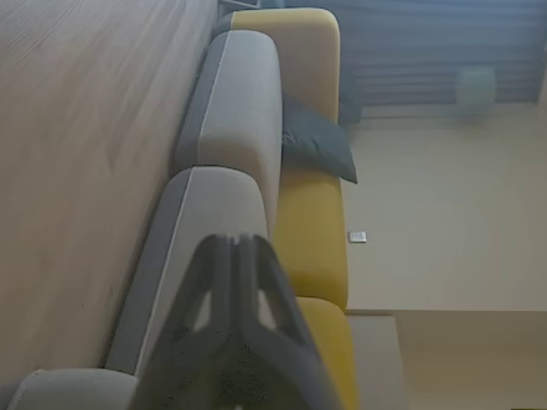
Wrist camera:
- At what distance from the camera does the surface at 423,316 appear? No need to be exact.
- 2.7 m
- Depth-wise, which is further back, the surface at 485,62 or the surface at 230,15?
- the surface at 485,62
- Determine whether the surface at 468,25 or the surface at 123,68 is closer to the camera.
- the surface at 123,68
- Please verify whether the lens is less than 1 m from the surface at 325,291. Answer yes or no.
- no
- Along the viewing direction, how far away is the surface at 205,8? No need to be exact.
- 2.8 m
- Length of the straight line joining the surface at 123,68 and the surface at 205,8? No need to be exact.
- 1.3 m
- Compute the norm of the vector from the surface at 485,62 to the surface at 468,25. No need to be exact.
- 0.3 m
